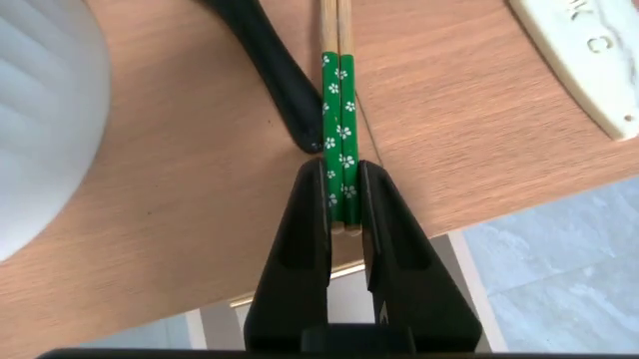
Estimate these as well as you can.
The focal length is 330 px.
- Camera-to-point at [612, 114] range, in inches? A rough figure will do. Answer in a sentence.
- The scene depth at the point at [612, 114] is 6 in.
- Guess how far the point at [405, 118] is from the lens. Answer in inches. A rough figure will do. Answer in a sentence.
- Seen from the camera, the point at [405, 118] lies at a depth of 7 in.
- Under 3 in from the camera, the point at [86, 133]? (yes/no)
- No.
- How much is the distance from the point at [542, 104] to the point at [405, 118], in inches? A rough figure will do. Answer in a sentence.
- The point at [542, 104] and the point at [405, 118] sit about 3 in from each other.
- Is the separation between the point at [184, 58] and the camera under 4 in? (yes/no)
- No.
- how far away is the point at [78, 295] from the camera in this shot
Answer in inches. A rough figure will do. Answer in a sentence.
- Relative to the camera, the point at [78, 295] sits at a depth of 6 in.
